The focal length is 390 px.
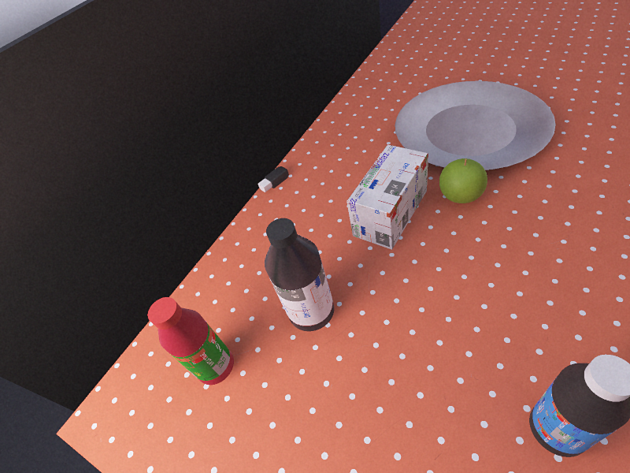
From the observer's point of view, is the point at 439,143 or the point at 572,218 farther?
the point at 439,143

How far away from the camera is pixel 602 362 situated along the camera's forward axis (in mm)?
290

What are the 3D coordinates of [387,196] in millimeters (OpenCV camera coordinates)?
(98, -54, 528)

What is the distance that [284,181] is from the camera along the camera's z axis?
70.6 centimetres

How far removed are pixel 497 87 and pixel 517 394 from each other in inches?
22.35

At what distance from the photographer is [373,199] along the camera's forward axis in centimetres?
53.0

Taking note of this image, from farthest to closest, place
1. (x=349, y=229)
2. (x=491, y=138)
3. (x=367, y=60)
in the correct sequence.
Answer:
1. (x=367, y=60)
2. (x=491, y=138)
3. (x=349, y=229)

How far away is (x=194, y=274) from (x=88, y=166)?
310 millimetres

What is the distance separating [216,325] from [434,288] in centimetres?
29.7

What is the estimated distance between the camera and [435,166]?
660 millimetres

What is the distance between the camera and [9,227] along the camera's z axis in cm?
62.7

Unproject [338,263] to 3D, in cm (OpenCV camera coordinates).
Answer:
(3.4, 3.9, 56.8)

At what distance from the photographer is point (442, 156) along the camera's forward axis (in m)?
0.657

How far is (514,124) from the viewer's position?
685 millimetres

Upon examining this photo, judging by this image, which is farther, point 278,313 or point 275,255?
point 278,313

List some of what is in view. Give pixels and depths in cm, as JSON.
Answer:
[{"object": "plug", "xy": [274, 179], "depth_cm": 68.8}, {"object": "bottle", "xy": [298, 277], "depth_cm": 41.8}, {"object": "box", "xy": [388, 195], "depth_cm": 52.9}]

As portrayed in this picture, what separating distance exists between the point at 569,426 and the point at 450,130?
0.519 meters

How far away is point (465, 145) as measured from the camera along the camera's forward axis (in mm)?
673
